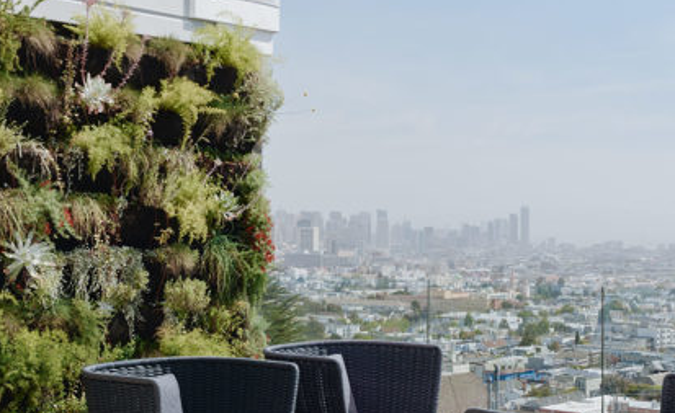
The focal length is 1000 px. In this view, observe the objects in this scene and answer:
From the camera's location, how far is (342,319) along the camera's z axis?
6.93 metres

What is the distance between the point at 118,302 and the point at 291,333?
7.13 feet

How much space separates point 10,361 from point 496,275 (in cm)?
425

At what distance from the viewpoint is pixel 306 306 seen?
7991 mm

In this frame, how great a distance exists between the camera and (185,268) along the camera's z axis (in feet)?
22.2

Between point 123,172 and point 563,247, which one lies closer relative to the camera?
point 123,172

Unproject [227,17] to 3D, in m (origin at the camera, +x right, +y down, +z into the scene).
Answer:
(-0.80, -1.39, 7.40)

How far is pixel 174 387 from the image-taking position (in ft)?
15.9

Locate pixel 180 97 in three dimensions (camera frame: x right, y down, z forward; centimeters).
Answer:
(-104, -73, 675)

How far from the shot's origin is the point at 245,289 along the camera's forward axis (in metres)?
7.18

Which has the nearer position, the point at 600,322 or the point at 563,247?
the point at 600,322

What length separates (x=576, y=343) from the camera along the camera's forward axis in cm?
647

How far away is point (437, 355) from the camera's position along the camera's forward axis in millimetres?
5413

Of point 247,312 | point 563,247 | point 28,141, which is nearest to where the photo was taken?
point 28,141

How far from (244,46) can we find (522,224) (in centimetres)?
3895

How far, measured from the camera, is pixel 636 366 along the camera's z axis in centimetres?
608

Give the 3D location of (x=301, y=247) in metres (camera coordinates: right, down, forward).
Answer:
(-0.77, 0.88, 21.82)

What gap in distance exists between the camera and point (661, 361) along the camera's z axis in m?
6.00

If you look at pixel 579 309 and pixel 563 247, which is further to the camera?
pixel 563 247

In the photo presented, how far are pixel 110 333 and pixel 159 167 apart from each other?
3.68 feet

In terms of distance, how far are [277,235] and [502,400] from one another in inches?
81.7

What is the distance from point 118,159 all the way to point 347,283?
6.52ft

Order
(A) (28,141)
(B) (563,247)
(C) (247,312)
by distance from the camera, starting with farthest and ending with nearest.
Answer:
(B) (563,247)
(C) (247,312)
(A) (28,141)
